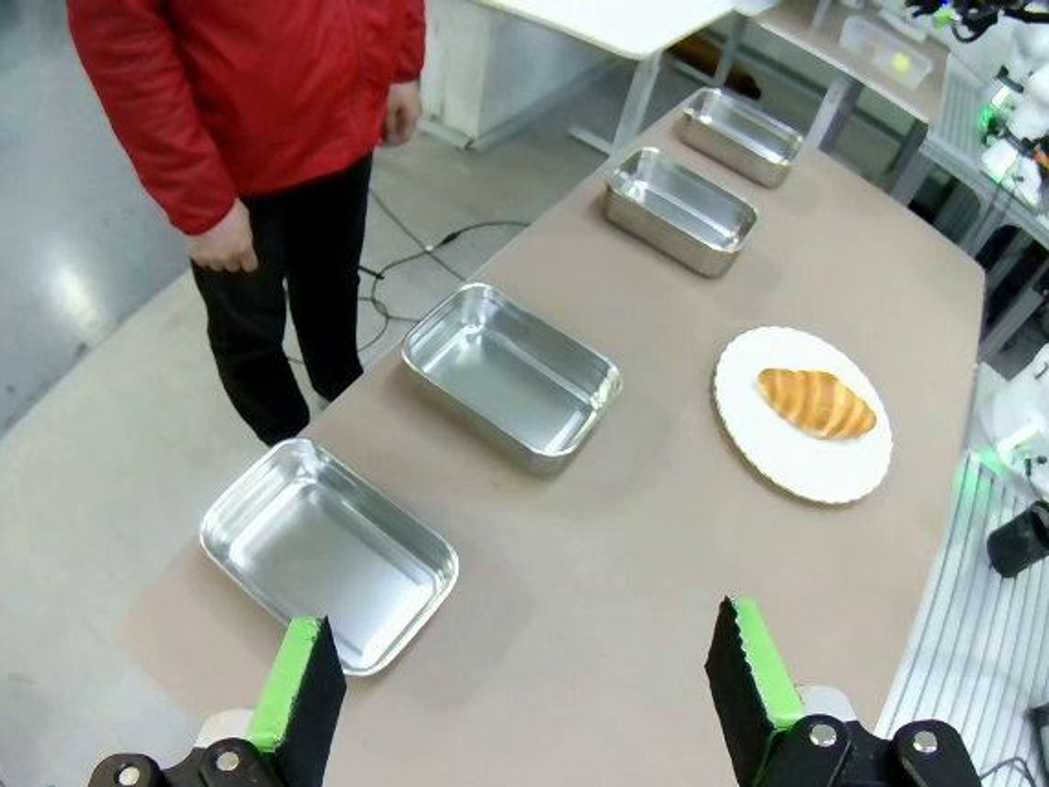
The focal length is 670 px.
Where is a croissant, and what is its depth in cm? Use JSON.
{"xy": [809, 399], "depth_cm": 63.8}
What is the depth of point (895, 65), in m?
1.493
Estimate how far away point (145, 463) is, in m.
1.538
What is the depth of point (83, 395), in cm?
161.3
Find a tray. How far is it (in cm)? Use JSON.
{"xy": [303, 532], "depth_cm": 54.6}
